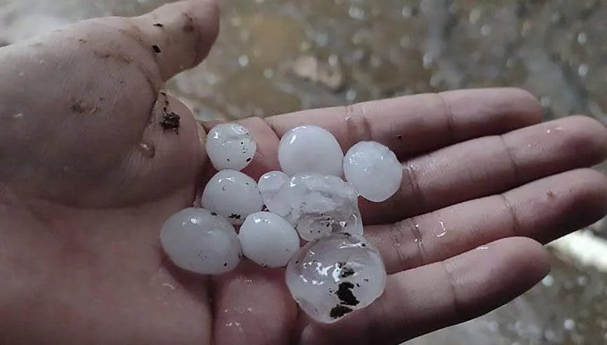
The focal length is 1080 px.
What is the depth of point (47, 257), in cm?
26.8
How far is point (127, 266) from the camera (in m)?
0.278
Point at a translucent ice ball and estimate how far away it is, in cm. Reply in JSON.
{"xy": [336, 277], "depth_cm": 27.5}
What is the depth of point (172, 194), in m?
0.299
